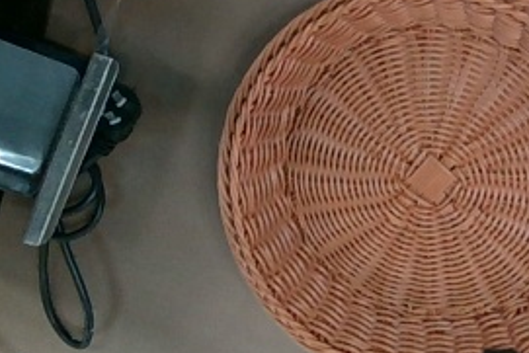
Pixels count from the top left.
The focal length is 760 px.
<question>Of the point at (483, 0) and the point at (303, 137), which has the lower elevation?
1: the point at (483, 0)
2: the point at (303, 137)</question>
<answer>2: the point at (303, 137)</answer>
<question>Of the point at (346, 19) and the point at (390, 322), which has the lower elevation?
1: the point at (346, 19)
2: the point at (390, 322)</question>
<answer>2: the point at (390, 322)</answer>
